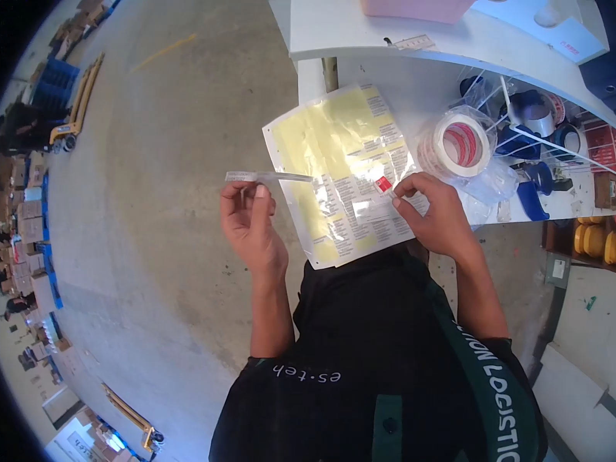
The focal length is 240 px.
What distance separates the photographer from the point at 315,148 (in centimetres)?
43.3

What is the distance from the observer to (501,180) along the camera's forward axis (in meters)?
0.35

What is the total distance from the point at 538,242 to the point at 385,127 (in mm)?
1644

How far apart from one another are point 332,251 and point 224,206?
0.809ft

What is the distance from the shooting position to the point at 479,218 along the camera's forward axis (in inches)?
15.43

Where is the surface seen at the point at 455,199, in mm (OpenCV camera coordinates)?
(181, -40, 249)

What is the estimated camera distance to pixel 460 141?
362 mm

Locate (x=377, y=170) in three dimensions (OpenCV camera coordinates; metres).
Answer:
(0.127, -0.113, 0.418)

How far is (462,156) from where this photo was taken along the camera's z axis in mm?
377

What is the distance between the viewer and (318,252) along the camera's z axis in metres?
0.46

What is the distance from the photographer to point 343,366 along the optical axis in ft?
1.02

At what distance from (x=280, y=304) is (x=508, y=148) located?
1.670 ft

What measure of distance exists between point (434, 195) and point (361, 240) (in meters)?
0.20

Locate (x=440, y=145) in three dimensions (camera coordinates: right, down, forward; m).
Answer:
(0.204, -0.138, 0.313)

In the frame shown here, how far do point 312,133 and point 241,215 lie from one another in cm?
24.1

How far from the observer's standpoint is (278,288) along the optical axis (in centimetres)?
31.6

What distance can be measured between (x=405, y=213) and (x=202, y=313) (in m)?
1.67

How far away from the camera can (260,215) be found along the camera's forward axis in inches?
9.96
